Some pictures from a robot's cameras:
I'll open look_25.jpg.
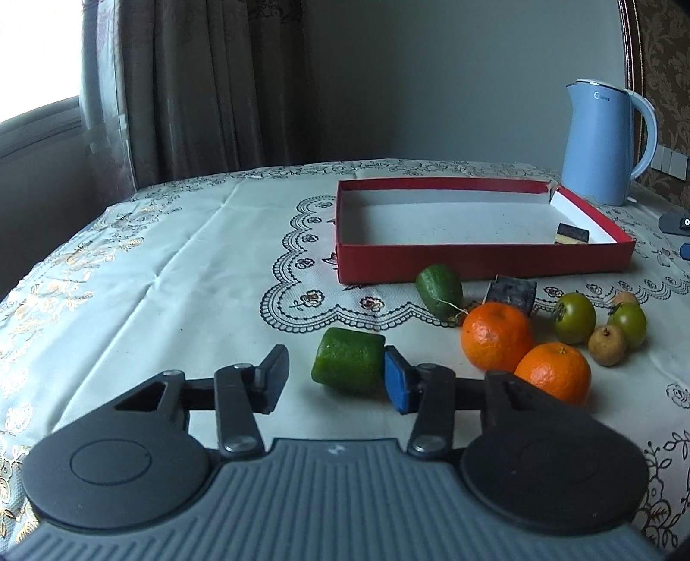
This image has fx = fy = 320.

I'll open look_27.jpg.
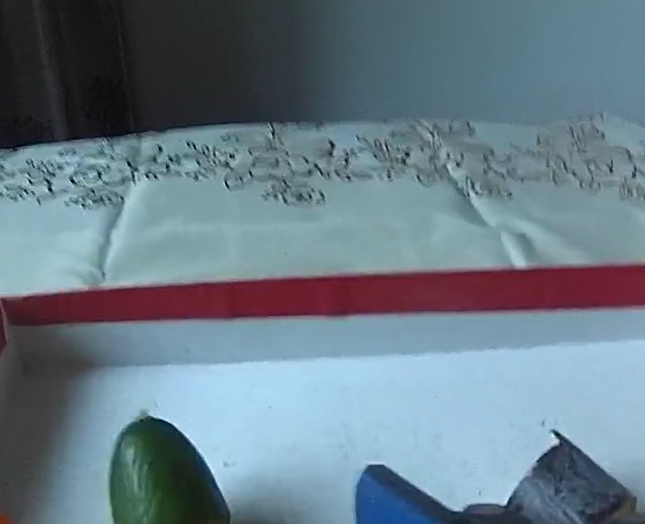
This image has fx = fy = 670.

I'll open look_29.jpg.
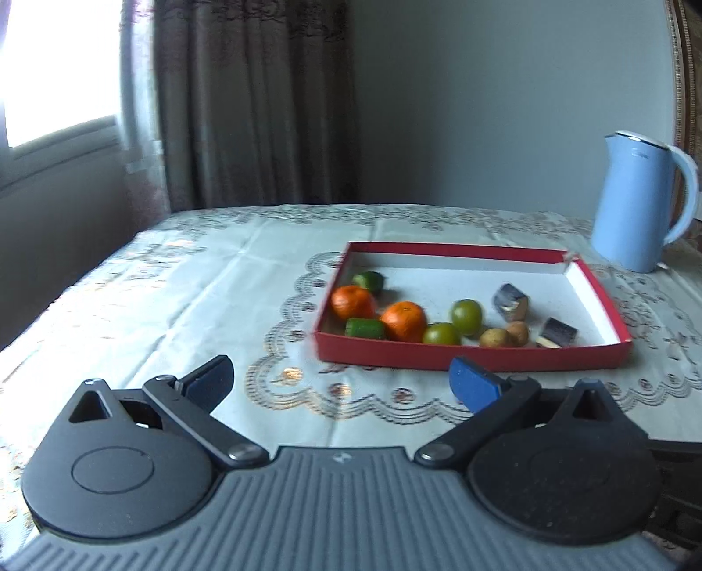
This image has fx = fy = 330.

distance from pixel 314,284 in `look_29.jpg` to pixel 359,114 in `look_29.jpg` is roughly 1.08 m
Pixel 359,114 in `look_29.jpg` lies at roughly 1.24 m from the camera.
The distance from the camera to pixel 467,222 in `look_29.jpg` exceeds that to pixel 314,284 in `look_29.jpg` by 0.16 m.
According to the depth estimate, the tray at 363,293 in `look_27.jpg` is 0.25 m from the camera.
